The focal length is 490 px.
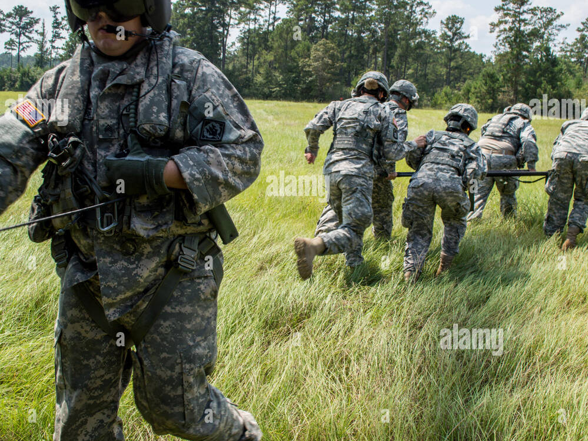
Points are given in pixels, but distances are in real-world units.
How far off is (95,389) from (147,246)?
0.62m

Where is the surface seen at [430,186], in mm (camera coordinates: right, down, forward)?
(1477, -370, 5246)

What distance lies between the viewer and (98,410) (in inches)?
80.0

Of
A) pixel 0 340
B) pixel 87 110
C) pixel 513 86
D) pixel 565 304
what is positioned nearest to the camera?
pixel 87 110

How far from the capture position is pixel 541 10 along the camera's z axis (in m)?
52.0

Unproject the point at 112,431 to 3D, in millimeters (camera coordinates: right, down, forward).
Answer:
(-784, 914, 2126)

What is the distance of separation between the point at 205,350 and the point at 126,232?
22.8 inches

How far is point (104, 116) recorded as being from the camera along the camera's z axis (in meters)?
1.98

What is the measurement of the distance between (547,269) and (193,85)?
15.8 feet

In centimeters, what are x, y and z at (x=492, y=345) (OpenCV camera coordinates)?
(153, 96, 377)

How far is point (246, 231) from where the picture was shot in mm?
5737

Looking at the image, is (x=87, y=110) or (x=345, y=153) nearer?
(x=87, y=110)

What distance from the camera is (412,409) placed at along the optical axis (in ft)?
9.59

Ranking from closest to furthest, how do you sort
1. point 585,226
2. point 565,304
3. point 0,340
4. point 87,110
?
point 87,110, point 0,340, point 565,304, point 585,226

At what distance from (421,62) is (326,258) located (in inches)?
3139

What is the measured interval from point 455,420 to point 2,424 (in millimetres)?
2464

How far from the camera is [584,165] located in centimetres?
632

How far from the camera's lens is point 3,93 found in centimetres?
4097

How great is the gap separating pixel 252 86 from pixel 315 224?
178ft

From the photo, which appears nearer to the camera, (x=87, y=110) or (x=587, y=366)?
(x=87, y=110)

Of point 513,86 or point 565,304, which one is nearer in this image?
point 565,304

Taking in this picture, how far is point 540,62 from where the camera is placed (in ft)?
162

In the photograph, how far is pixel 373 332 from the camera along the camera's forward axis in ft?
12.4
